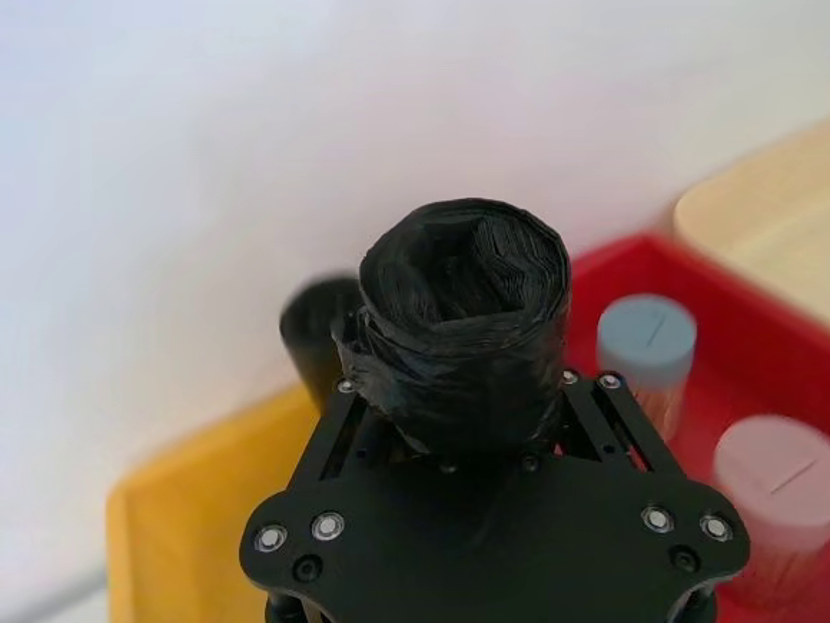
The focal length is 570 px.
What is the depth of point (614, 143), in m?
0.359
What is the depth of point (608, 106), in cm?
34.3
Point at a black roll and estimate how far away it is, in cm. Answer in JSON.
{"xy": [452, 344], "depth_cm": 10.8}
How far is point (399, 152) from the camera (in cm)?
28.4
